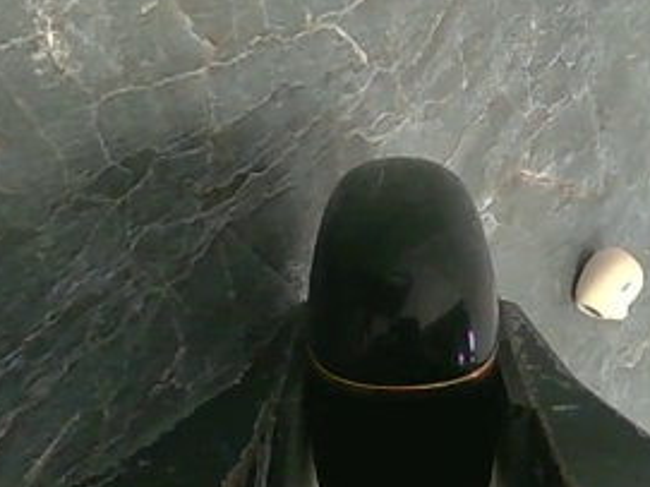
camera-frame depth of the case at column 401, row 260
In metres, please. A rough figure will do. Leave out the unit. 0.11
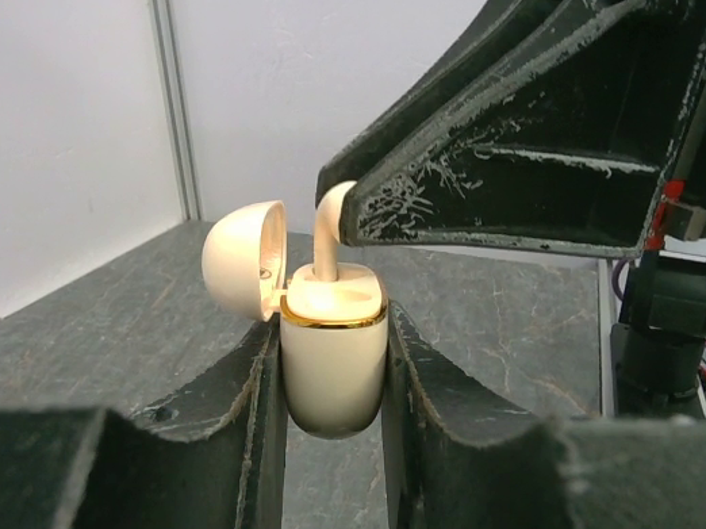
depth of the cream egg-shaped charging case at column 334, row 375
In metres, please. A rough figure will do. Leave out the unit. 0.10
